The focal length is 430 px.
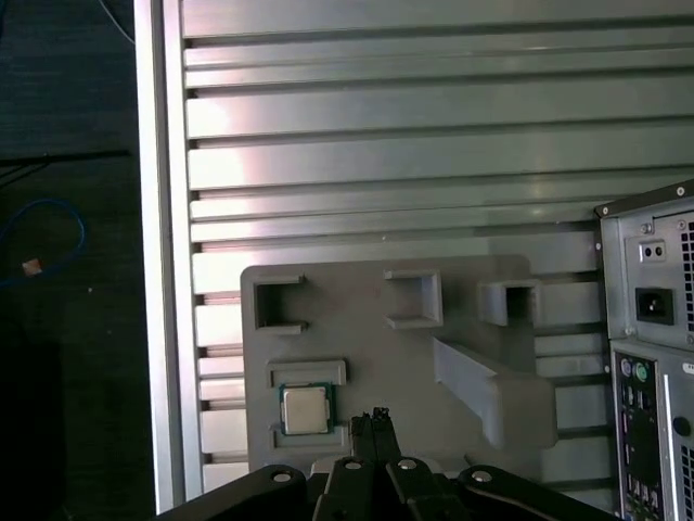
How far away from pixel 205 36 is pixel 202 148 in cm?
8.9

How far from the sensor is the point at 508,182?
33.4 cm

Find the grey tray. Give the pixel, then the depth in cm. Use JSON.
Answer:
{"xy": [380, 359], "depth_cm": 32.0}

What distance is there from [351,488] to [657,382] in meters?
0.265

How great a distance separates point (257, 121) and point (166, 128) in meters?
0.072

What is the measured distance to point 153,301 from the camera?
324mm

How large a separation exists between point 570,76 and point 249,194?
0.888 feet

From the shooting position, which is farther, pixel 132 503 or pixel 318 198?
pixel 132 503

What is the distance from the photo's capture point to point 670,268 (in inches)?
10.89

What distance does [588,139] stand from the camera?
335mm

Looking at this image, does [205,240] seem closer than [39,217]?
Yes

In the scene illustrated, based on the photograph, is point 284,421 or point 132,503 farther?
point 132,503

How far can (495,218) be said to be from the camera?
33.2 centimetres

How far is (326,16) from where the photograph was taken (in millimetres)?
335

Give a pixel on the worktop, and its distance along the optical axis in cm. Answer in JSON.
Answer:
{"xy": [380, 163], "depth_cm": 33.2}

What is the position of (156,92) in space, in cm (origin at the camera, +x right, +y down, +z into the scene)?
(-14.8, -13.4, 33.0)

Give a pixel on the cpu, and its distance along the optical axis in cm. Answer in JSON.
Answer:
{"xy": [305, 408], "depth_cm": 30.3}

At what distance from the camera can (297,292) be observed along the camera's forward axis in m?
0.321

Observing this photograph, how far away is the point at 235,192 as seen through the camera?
330 mm

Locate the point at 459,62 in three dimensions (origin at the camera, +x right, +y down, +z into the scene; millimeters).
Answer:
(88, -160, 336)
